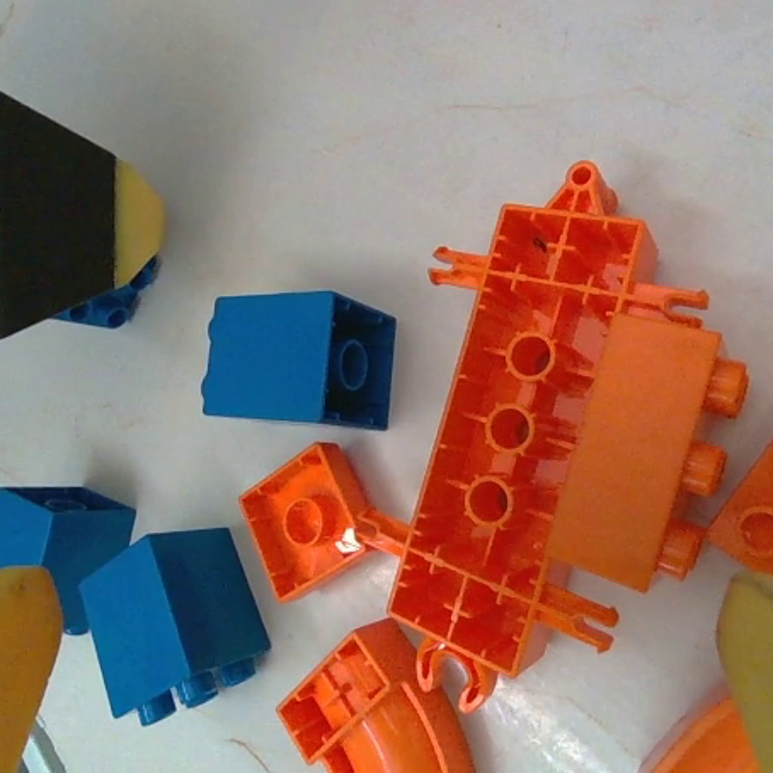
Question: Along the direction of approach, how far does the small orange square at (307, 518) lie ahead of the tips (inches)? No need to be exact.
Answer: 3in in the pointing direction.

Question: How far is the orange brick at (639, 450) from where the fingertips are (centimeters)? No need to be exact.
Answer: My estimate: 5cm.

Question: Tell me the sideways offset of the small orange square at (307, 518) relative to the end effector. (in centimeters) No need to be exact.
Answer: Something like 2cm to the left.

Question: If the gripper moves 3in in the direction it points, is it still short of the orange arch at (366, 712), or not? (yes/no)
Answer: no

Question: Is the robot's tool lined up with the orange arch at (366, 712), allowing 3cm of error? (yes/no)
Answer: no

